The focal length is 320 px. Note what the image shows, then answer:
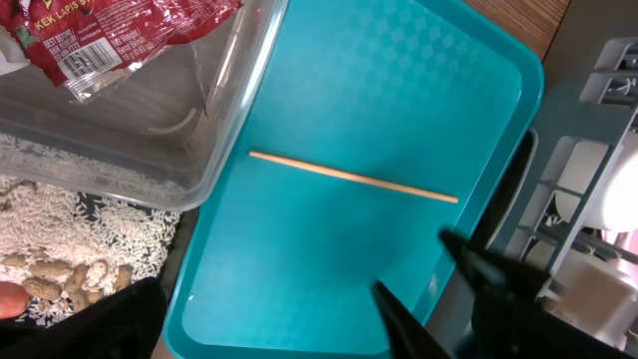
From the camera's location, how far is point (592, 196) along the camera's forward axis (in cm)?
29.5

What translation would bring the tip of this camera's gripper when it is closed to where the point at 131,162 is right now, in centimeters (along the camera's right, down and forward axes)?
(-13.5, -4.7, 13.6)

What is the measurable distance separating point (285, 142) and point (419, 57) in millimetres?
151

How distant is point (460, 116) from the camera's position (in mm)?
342

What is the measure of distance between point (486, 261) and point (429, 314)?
202mm

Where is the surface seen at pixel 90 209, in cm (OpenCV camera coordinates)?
(-18.3, 2.3, 25.6)

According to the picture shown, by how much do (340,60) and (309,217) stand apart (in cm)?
15.1

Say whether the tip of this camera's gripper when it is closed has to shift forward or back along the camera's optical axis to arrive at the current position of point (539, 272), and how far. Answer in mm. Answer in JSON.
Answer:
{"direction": "forward", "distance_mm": 132}

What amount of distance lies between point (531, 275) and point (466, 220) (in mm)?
163

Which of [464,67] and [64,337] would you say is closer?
[64,337]

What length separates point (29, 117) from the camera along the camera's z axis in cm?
22.6

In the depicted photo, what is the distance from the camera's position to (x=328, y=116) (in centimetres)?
29.8

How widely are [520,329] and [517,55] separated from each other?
0.341 metres

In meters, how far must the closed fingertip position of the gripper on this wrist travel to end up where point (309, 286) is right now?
0.268

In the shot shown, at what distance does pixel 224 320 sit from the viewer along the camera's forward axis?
0.330 m

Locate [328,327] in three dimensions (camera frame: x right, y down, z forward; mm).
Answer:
(10, 172, 378)

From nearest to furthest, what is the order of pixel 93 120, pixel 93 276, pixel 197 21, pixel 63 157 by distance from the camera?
1. pixel 63 157
2. pixel 197 21
3. pixel 93 120
4. pixel 93 276

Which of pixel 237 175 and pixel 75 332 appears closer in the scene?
pixel 75 332

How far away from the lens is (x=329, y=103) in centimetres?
29.4

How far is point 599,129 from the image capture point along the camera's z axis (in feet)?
0.977

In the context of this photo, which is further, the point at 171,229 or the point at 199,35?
the point at 171,229

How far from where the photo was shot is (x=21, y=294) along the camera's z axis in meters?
0.253

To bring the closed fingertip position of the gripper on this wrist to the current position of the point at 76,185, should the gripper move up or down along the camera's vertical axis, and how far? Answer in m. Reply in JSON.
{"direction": "up", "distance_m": 0.031}

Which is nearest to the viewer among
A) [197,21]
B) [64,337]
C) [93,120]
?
[64,337]

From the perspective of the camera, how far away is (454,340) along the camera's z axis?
1.260ft

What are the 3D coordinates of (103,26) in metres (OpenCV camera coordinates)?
(-0.135, -0.096, 0.199)

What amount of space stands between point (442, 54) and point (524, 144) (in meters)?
0.144
